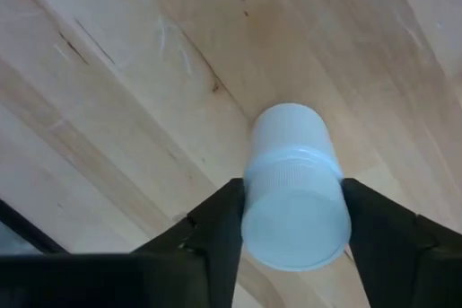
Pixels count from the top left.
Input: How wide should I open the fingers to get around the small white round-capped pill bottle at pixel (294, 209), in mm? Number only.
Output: 31
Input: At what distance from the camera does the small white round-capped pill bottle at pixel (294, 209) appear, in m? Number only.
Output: 0.087
